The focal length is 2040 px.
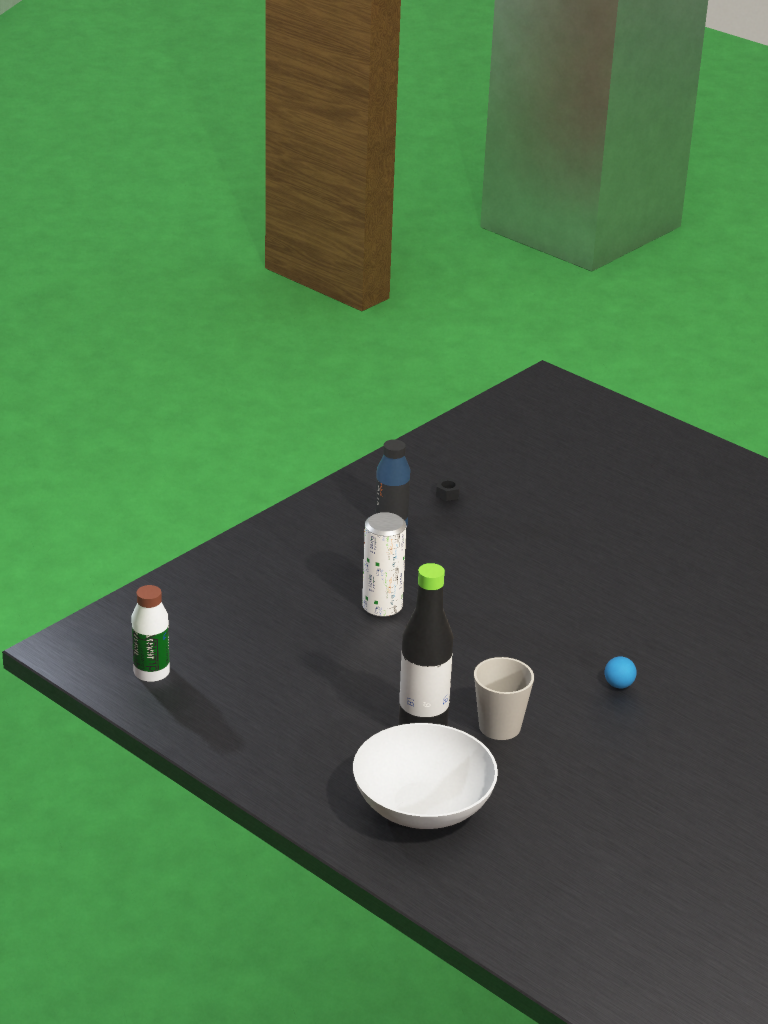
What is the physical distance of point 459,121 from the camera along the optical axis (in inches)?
256.99

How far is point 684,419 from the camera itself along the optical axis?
4965 millimetres

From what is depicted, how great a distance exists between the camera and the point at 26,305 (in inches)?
210.86

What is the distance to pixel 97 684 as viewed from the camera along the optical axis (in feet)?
8.31

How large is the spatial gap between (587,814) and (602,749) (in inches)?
4.80

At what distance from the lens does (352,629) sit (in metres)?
2.65

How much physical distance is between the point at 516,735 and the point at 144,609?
47.8 centimetres

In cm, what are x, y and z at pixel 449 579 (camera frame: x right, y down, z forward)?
(8.8, 9.1, 275.3)

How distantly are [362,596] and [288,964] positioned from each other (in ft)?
3.16

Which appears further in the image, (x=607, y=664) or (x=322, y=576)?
(x=322, y=576)

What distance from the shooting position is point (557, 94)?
215.44 inches

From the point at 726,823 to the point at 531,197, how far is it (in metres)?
3.54

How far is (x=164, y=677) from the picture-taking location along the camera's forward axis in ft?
8.37

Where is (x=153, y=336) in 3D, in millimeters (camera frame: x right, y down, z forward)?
(-590, -449, 5234)

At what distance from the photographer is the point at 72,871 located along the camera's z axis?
3.56m

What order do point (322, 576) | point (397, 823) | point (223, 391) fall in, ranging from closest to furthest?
point (397, 823), point (322, 576), point (223, 391)

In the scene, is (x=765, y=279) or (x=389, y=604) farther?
(x=765, y=279)
